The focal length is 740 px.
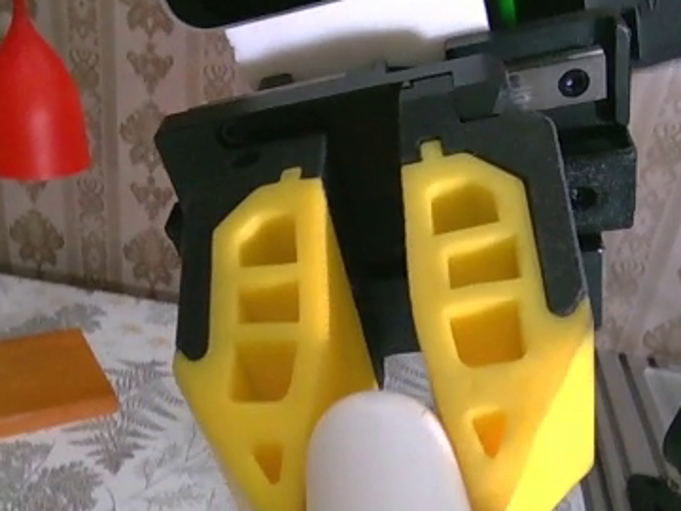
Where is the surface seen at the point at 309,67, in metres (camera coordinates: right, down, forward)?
(-0.007, -0.039, 0.158)

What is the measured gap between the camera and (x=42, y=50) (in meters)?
0.573

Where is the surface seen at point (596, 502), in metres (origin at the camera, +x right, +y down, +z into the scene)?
(0.196, 0.189, 0.556)

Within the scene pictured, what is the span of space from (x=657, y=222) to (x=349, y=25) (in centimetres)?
64.2

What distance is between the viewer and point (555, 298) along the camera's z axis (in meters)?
0.107

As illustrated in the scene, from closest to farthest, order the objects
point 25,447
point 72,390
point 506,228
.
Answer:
point 506,228 → point 25,447 → point 72,390

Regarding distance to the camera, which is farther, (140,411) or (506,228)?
(140,411)

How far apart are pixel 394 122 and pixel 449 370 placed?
0.192 ft

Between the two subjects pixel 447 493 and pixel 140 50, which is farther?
pixel 140 50

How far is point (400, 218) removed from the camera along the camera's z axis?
0.156 m

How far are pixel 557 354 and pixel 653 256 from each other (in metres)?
0.685

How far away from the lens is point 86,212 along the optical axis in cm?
81.1

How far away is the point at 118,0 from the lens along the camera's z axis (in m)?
0.720

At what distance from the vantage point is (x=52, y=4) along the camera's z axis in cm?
73.3

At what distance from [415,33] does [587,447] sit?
8.7cm

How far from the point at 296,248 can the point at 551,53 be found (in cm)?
6.6

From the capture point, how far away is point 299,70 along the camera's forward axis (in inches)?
6.26

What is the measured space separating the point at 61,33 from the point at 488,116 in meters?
0.710

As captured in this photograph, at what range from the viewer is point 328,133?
0.483 feet

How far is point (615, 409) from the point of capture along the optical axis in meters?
0.674

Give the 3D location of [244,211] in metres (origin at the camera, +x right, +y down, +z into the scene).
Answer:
(-0.017, -0.007, 0.129)

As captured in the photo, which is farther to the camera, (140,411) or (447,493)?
(140,411)

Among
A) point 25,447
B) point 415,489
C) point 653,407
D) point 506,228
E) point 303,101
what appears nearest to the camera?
point 415,489
